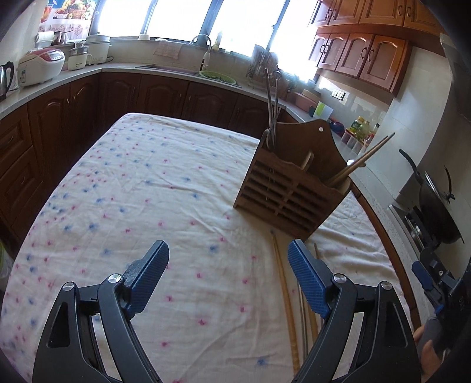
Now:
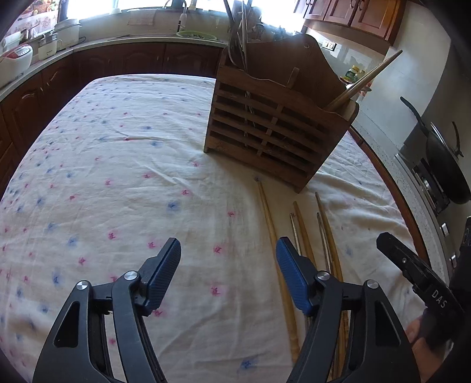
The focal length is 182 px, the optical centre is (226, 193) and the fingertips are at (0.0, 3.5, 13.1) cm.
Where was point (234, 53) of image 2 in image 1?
[269, 138]
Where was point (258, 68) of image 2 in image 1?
[282, 145]
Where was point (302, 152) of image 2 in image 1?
[308, 215]
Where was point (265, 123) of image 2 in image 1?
[283, 192]
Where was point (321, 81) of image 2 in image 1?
[327, 159]
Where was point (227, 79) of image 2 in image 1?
[261, 158]
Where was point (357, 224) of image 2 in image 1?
[346, 267]
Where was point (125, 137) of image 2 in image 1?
[169, 185]
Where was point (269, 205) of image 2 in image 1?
[280, 252]
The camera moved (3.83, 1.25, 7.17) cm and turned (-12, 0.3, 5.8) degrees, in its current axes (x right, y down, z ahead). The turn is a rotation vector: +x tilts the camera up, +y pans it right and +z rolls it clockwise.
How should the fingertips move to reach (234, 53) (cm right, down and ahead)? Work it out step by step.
Same point in image 1: (269, 138)
Lens distortion: too large to triangulate
Estimated depth ≈ 14.3 cm
Right of the camera ≈ 0.8 cm
Down from the camera ≈ -14.1 cm
Offset = (right, down, depth) - fingertips = (0.8, -14.1, 14.3) - (0.0, 3.5, 13.1) = (0.8, -17.6, 1.2) cm
Between the fingers? no
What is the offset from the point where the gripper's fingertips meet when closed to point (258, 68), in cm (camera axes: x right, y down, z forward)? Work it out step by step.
Same point in image 1: (282, 145)
Lens distortion: too large to triangulate
Estimated depth ≈ 18.3 cm
Right of the camera ≈ 3.9 cm
Down from the camera ≈ -15.4 cm
Offset = (right, down, depth) - fingertips = (3.9, -15.4, 18.3) - (0.0, 3.5, 13.1) = (3.9, -18.9, 5.2) cm
Between the fingers? no
